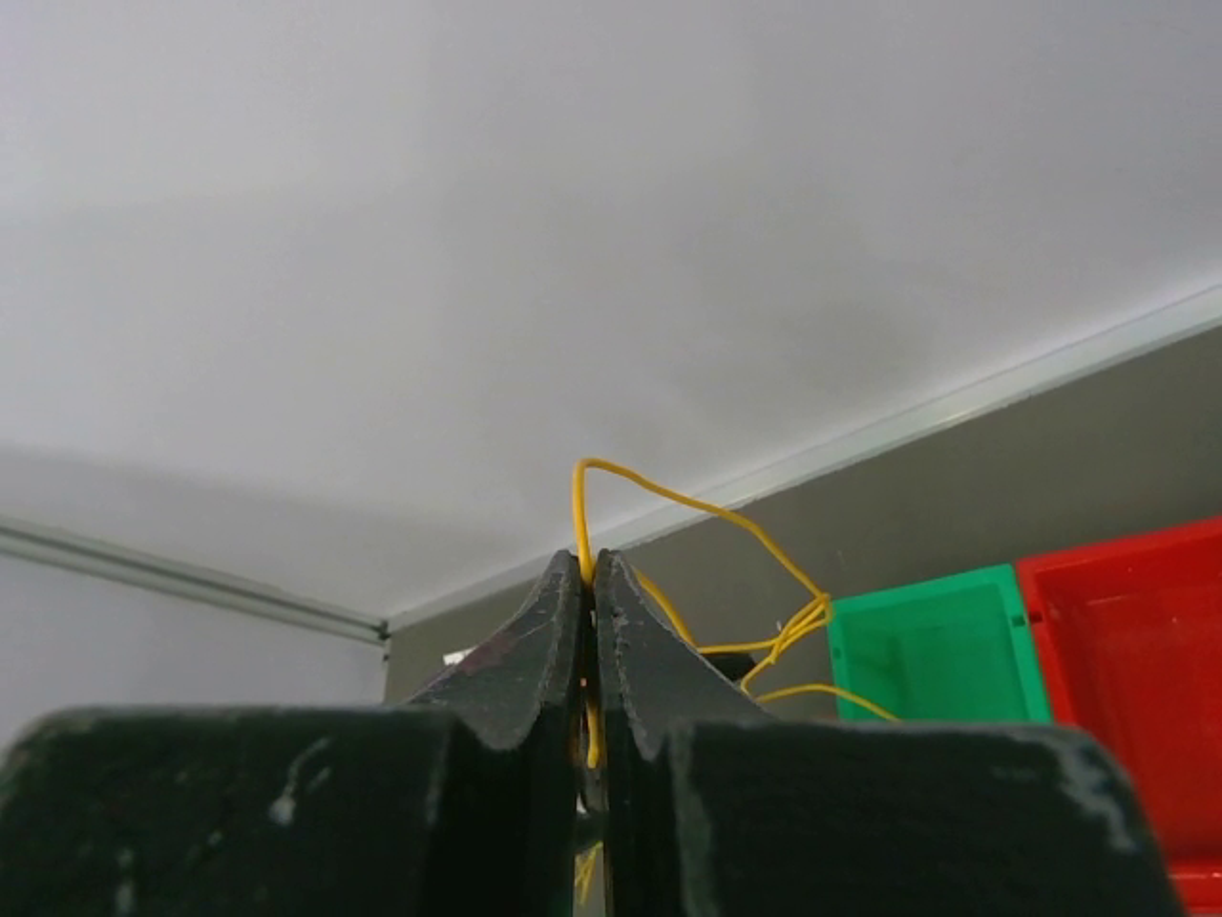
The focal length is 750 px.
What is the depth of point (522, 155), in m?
0.41
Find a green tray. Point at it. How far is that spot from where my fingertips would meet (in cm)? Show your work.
Where the fingertips would meet: at (592, 566), depth ≈ 14.9 cm
Green tray: at (940, 648), depth ≈ 51.7 cm
Ahead = object depth - fingertip depth = 51.7 - 14.9 = 36.8 cm
Right of the fingertips ≈ 23.3 cm
Down from the fingertips ≈ 10.8 cm
Total distance = sqrt(ahead^2 + right^2 + down^2) = sqrt(36.8^2 + 23.3^2 + 10.8^2) = 44.9 cm
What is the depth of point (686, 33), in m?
0.35
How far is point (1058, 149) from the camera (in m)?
0.41
